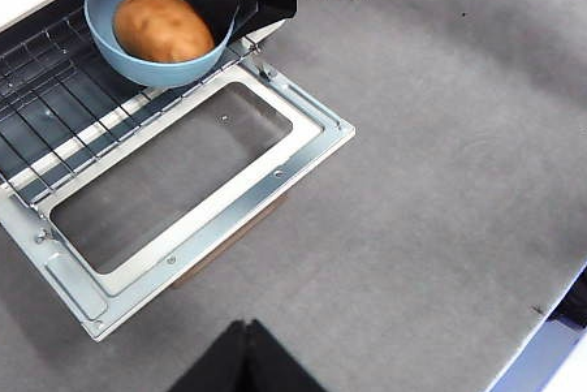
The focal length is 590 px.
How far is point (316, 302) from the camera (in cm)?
50.8
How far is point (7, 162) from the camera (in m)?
0.512
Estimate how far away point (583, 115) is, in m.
0.591
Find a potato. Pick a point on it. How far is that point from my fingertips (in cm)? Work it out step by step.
Where the fingertips would meet: pixel (250, 363), depth: about 12.3 cm
Potato: pixel (159, 28), depth: about 47.6 cm
Forward = object depth - fingertip depth = 47.6 - 12.3 = 35.3 cm
Right of the fingertips: about -7.0 cm
Down from the fingertips: about -18.5 cm
Total distance = sqrt(forward^2 + right^2 + down^2) = sqrt(35.3^2 + (-7.0)^2 + (-18.5)^2) = 40.5 cm
